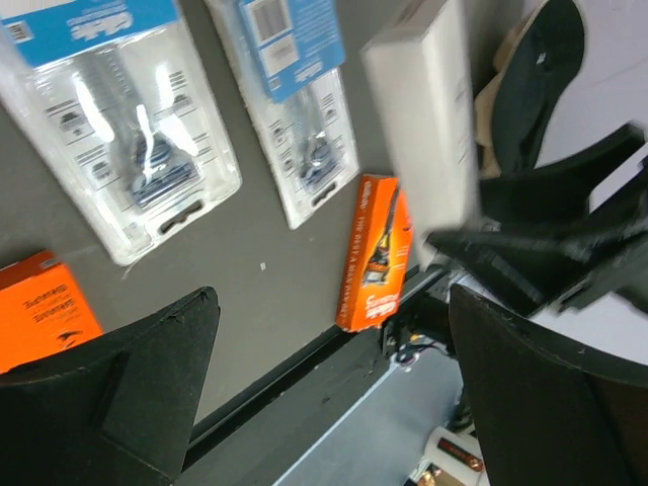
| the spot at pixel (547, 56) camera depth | 0.558 m |
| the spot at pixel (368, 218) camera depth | 0.419 m |
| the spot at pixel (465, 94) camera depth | 0.222 m |
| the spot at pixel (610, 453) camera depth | 0.063 m |
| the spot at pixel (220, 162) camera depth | 0.279 m |
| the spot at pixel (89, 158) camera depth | 0.215 m |
